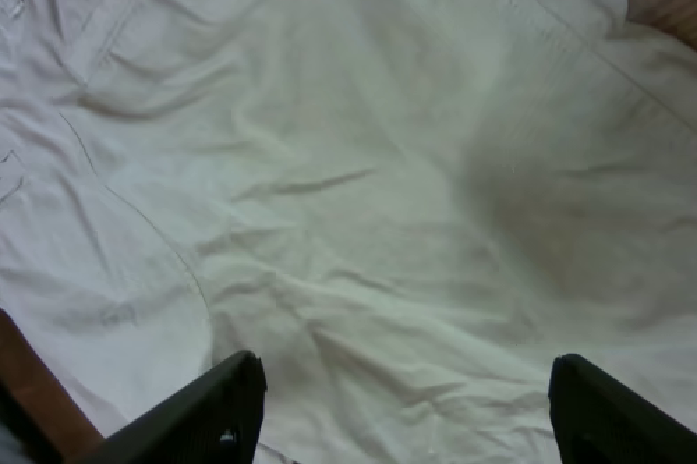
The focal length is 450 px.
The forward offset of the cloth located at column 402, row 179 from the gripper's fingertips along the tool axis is 15.8 centimeters.
